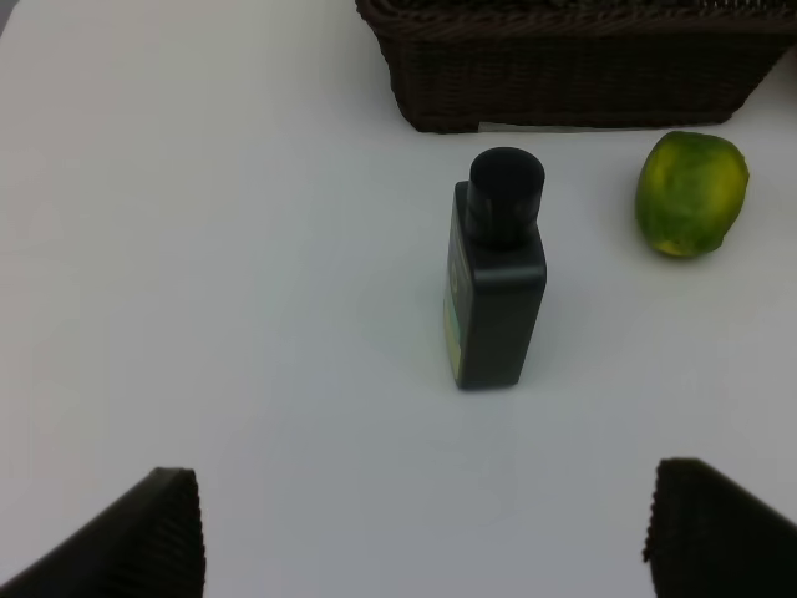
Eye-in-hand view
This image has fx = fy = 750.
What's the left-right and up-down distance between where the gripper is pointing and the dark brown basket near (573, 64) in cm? 10.4 cm to the right / 2.7 cm up.
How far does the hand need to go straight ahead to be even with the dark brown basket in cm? Approx. 39.2 cm.
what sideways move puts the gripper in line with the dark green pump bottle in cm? 3.8 cm to the right.
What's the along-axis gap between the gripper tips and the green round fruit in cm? Approx. 32.0 cm.
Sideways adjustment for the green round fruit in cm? 16.2 cm to the right.
